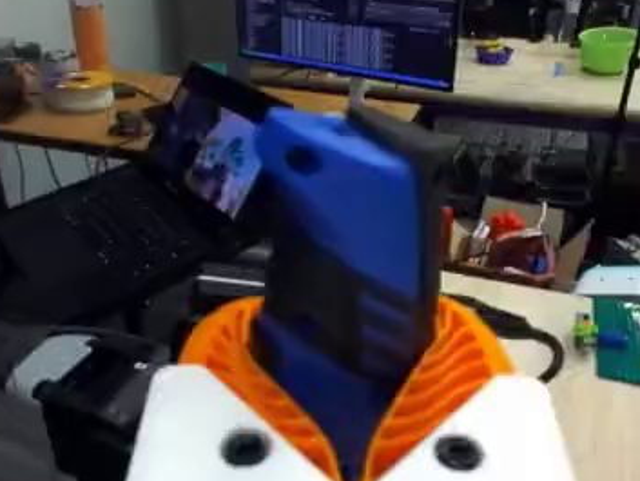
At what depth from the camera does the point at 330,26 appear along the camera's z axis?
1654 mm

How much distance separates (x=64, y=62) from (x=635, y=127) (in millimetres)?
1862

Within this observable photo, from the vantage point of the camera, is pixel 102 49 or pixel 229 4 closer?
pixel 102 49

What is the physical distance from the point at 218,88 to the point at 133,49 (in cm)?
264.9

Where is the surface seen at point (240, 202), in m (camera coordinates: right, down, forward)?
(-0.110, -0.052, 0.922)

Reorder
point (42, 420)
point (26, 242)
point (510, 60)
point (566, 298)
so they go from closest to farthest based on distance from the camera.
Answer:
point (42, 420) → point (566, 298) → point (26, 242) → point (510, 60)

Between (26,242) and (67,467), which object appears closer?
(67,467)

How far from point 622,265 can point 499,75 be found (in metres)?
1.73

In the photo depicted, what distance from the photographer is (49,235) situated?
1.02 metres

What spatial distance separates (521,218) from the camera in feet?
4.19

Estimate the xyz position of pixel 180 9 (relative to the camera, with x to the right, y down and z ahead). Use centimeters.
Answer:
(-75.0, -123.9, 362.8)

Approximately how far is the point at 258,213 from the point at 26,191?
225.4cm

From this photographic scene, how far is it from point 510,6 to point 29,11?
280.9 cm

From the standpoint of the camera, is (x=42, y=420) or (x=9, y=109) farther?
(x=9, y=109)

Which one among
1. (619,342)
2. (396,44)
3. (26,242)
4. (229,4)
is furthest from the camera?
(229,4)

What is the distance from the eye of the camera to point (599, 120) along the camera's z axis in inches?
88.95

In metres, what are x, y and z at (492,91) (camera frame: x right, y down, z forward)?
(0.624, -0.538, 2.413)

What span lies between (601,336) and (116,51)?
3064 mm

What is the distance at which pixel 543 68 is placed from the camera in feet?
9.03

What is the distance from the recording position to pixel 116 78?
2.20 m

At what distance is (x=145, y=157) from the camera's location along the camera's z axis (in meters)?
1.13

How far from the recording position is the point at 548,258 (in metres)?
1.15

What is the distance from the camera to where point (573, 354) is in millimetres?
765
